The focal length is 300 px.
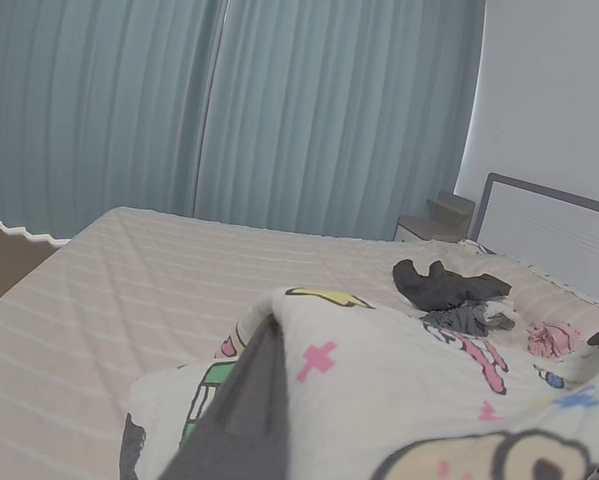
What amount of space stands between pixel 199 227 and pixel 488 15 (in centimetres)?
225.5

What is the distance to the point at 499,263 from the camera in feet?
3.922

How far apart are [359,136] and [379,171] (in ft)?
0.830

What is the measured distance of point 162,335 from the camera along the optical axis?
2.133 feet

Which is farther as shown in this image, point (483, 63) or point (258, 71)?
point (483, 63)

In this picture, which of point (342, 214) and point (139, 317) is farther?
point (342, 214)

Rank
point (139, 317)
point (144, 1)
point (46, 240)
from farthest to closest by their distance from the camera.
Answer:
point (46, 240) → point (144, 1) → point (139, 317)

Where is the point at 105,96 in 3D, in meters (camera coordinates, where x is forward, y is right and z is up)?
(1.264, -1.041, 0.705)

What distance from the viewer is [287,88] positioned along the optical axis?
1.435 metres

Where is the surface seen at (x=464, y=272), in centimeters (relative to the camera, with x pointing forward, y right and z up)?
(120.1, 69.5, -16.4)

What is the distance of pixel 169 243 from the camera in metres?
1.073

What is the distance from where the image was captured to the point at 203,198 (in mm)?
1575

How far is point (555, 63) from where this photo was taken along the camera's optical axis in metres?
1.059

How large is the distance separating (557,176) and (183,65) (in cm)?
197.6

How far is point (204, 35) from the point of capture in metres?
1.234

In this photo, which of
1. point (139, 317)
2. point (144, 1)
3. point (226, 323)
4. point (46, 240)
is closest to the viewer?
point (139, 317)

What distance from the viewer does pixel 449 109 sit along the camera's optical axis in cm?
170.6

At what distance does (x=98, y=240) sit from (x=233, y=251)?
0.494 metres

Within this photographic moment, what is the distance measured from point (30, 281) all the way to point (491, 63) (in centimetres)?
248.4

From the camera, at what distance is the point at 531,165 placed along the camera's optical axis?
1.309 m

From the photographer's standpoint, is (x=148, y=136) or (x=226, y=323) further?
(x=148, y=136)

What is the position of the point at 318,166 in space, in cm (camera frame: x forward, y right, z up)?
(164.3, 10.7, 40.9)

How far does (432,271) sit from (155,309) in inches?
34.38
